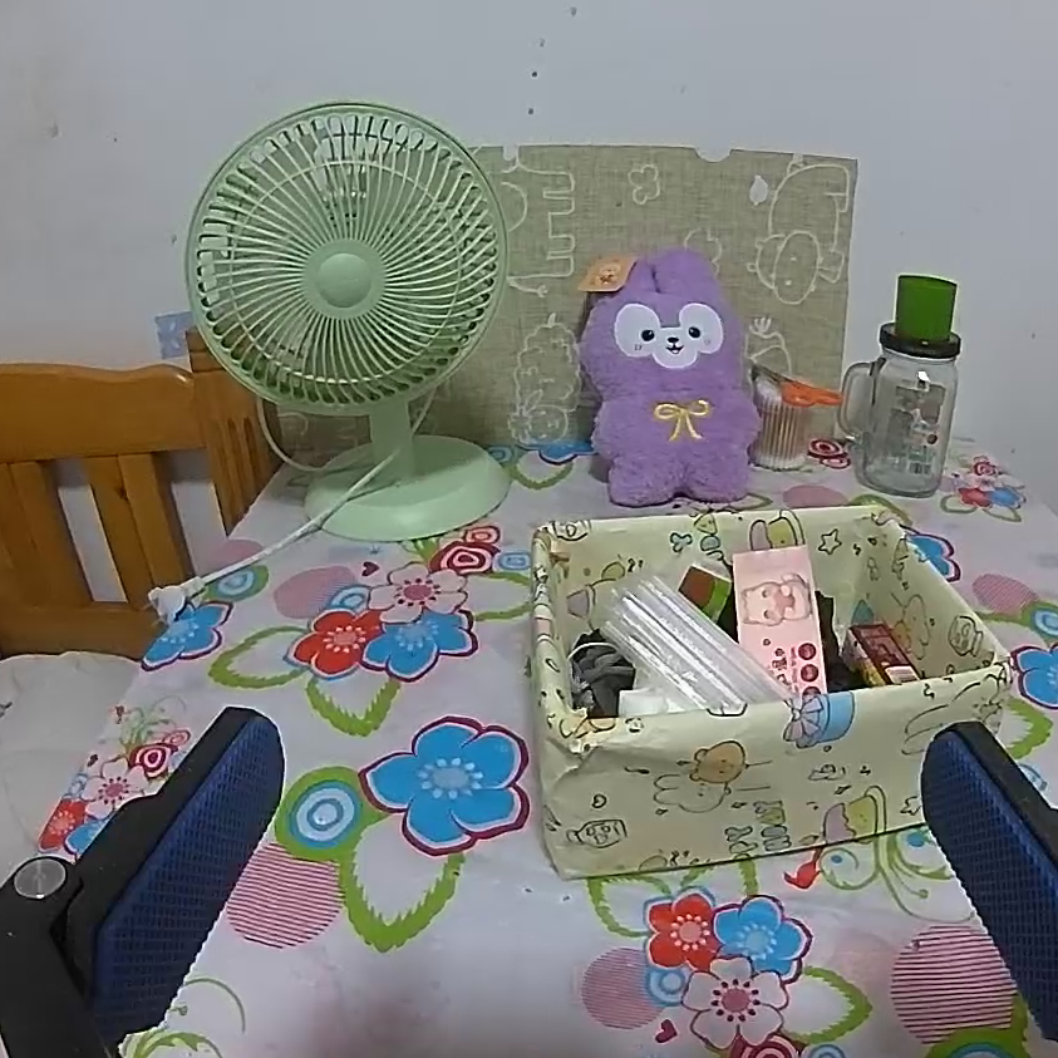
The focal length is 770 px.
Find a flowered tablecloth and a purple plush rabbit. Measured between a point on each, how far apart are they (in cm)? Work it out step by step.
Flowered tablecloth: pixel (463, 1033), depth ≈ 24.0 cm
Purple plush rabbit: pixel (672, 392), depth ≈ 61.4 cm
Offset across the image ≈ 30.8 cm
Depth offset = 61.4 − 24.0 = 37.4 cm
Straight-line distance = √(offset across the image² + depth offset²) = √(30.8² + 37.4²) = 48.4 cm
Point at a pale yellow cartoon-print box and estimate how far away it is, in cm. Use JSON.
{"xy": [752, 753], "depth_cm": 27.0}
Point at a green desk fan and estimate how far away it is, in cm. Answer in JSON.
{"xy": [352, 294], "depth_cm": 45.5}
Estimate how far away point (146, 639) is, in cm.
79.4
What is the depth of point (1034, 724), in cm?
37.9
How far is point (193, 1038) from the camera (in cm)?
21.8
